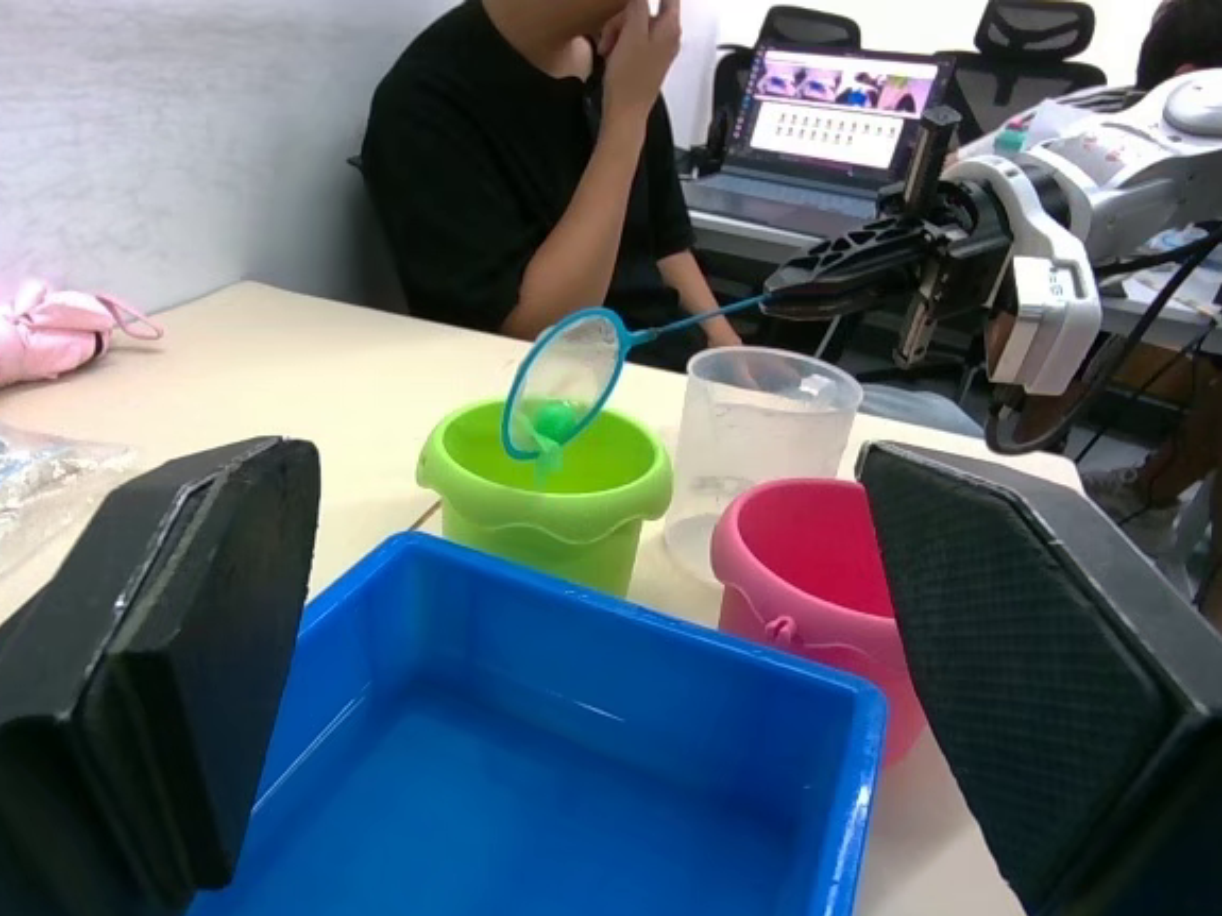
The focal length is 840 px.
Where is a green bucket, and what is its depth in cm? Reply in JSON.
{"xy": [547, 496], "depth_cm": 35.2}
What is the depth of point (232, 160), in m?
0.798
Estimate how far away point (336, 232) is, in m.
0.946
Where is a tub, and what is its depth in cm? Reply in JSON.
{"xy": [568, 789], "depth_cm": 32.8}
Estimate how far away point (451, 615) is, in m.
0.343
